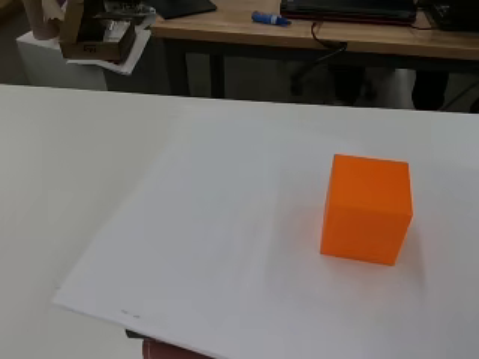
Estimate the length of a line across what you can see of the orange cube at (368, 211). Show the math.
Real size ≈ 7.1 cm
Endpoints: (361, 261), (376, 159)
Size in the image = sqrt((376 - 361)^2 + (261 - 159)^2) = 103 px
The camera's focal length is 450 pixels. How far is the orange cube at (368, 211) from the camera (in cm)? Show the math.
Depth = focal length * real size / size in the image = 450 * 7.1 / 103 = 31.0 cm
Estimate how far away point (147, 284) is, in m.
0.293
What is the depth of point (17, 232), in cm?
55.0
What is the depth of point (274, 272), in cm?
30.4
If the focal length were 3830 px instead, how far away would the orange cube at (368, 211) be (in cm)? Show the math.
Depth = focal length * real size / size in the image = 3830 * 7.1 / 103 = 264.0 cm
